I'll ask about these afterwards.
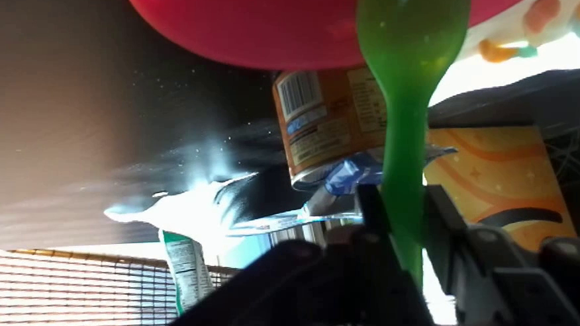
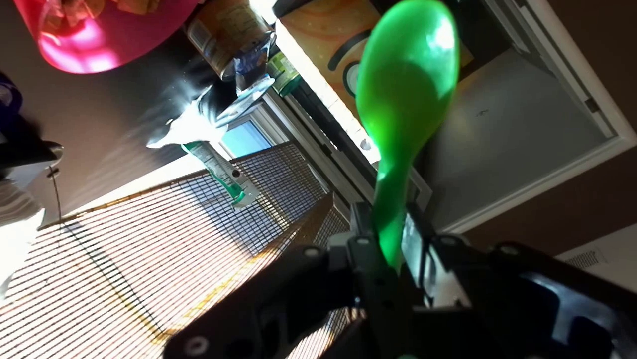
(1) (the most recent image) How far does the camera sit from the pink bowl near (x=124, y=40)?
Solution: 286 millimetres
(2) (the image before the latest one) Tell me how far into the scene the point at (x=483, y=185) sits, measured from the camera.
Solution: 463 millimetres
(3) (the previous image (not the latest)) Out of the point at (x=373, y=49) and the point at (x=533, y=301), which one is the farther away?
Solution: The point at (x=373, y=49)
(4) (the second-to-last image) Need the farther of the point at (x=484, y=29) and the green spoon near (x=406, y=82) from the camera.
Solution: The point at (x=484, y=29)
